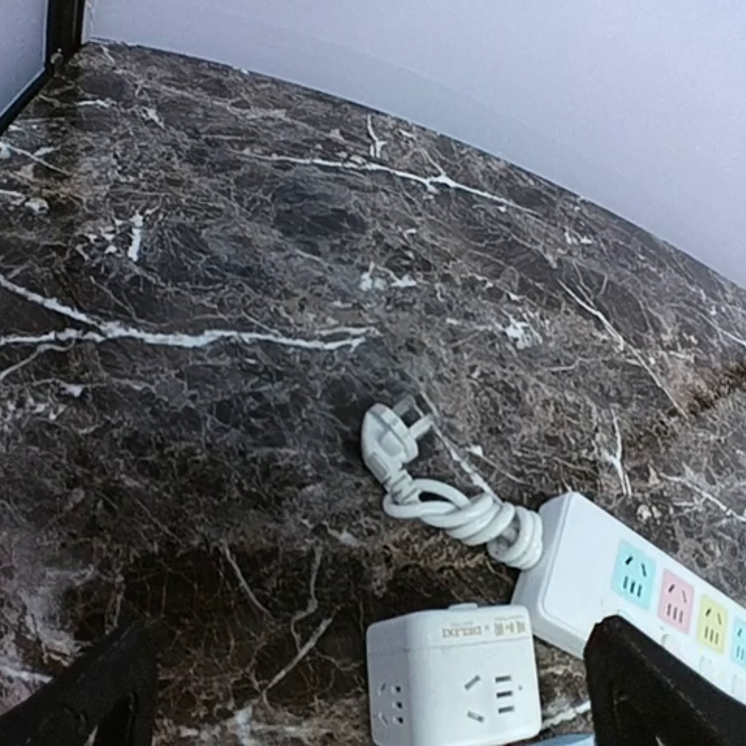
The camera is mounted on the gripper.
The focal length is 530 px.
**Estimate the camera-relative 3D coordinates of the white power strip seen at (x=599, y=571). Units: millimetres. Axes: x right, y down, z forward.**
(125, 105, 256)

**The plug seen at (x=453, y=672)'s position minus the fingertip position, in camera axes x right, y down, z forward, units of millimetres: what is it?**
(30, 56, 82)

